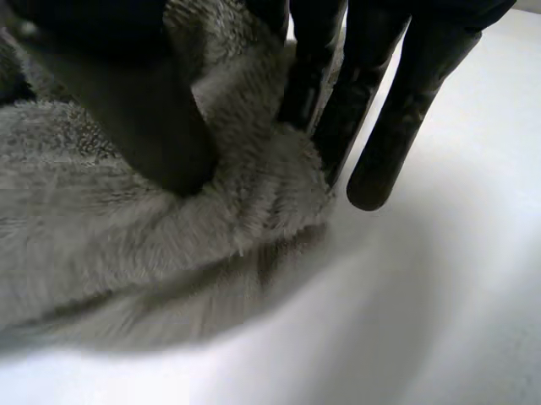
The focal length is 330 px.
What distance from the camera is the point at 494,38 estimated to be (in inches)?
16.27
